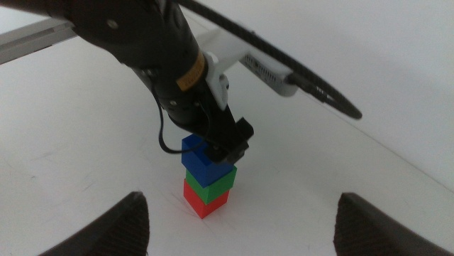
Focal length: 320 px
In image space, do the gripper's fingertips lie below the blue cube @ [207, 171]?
Yes.

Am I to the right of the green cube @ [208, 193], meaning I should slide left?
Yes.

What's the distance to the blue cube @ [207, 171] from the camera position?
0.390 metres.

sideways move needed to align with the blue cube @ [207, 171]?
Left: 0.030 metres.

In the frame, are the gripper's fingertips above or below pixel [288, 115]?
Below.

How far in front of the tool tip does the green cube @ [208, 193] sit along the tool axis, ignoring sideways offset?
0.267 metres.

